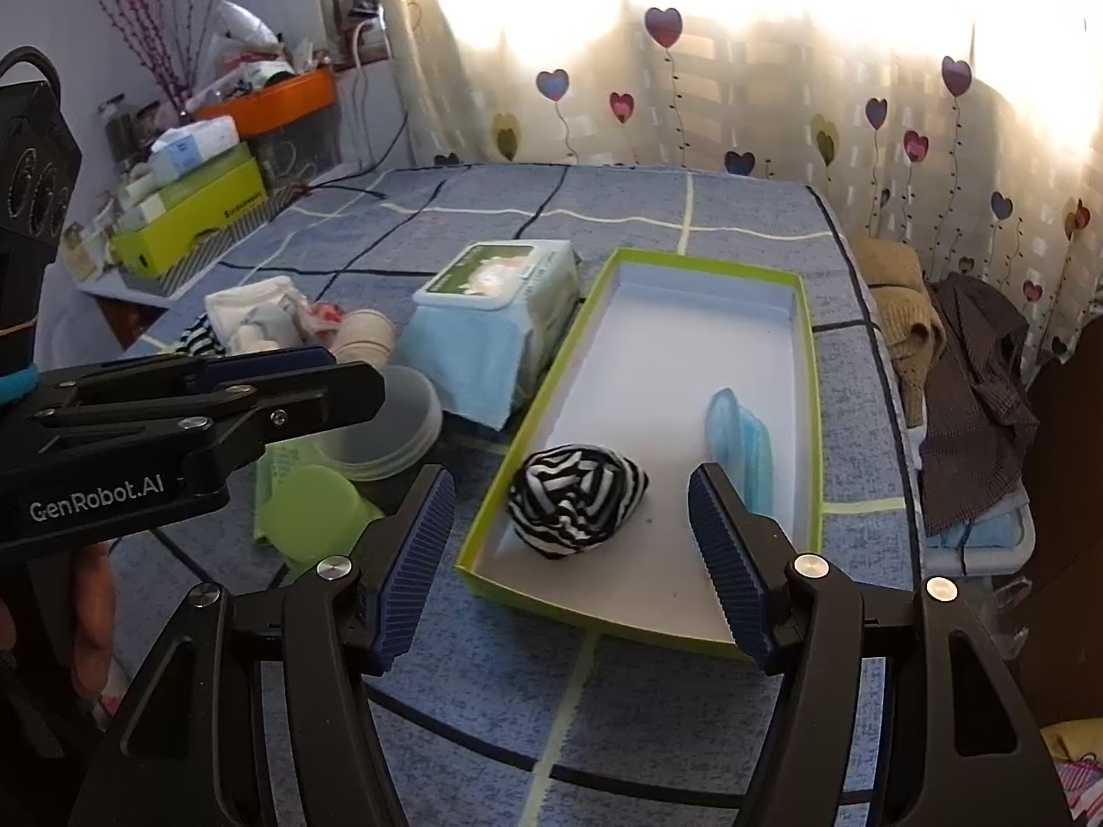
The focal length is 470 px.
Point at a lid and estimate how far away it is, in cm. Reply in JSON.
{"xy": [317, 505], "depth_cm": 18.1}
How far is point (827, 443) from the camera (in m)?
0.25
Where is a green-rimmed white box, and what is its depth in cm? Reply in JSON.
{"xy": [808, 367], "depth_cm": 26.7}
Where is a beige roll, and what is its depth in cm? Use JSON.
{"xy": [367, 332], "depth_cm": 30.5}
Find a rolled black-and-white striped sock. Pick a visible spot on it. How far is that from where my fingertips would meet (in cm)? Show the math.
Where the fingertips would meet: at (572, 480), depth: about 12.9 cm
Rolled black-and-white striped sock: at (578, 501), depth: about 21.5 cm
Forward = object depth - fingertip depth = 21.5 - 12.9 = 8.6 cm
Right of the fingertips: about 0.4 cm
Down from the fingertips: about 3.5 cm
Total distance = sqrt(forward^2 + right^2 + down^2) = sqrt(8.6^2 + 0.4^2 + 3.5^2) = 9.3 cm
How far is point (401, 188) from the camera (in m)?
0.63
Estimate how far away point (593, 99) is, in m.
0.61
